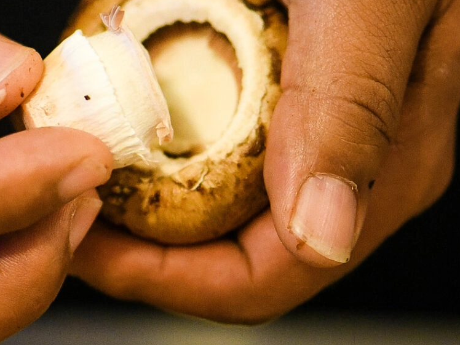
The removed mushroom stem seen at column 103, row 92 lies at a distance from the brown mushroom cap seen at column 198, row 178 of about 3 centimetres.
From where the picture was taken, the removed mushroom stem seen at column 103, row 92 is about 20 centimetres away.
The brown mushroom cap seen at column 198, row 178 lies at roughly 22 centimetres from the camera.
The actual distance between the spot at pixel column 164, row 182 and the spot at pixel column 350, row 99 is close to 4 centimetres.
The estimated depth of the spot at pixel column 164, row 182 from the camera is 22 centimetres.
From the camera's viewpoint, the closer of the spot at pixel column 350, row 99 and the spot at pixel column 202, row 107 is the spot at pixel column 350, row 99.
